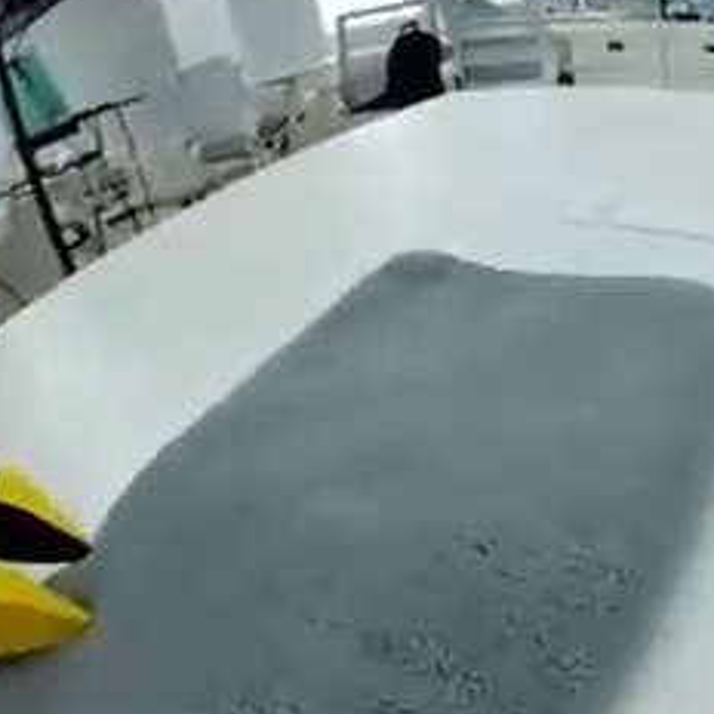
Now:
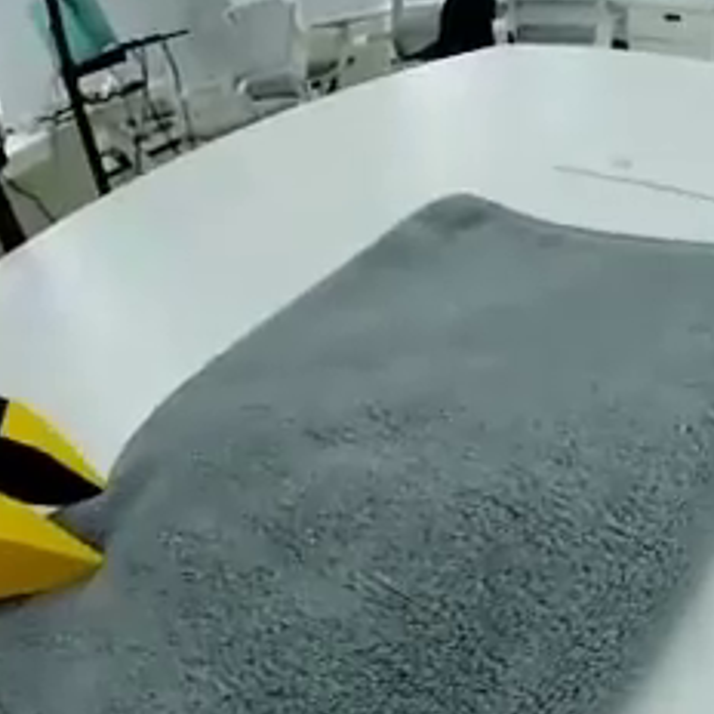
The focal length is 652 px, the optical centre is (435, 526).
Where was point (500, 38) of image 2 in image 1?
[448, 83]
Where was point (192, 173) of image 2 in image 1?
[156, 245]
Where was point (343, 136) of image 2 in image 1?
[301, 197]
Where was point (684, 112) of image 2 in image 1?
[639, 145]
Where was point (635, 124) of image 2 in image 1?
[592, 162]
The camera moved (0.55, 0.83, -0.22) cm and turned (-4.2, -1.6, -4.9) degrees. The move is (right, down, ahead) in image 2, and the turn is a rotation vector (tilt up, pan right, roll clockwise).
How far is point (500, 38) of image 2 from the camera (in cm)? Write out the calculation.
Match in image 1: (448, 83)
Lens distortion: too large to triangulate
Depth ~ 205.1 cm
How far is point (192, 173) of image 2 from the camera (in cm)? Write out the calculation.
Match in image 1: (156, 245)
Lens distortion: too large to triangulate
Depth ~ 52.8 cm
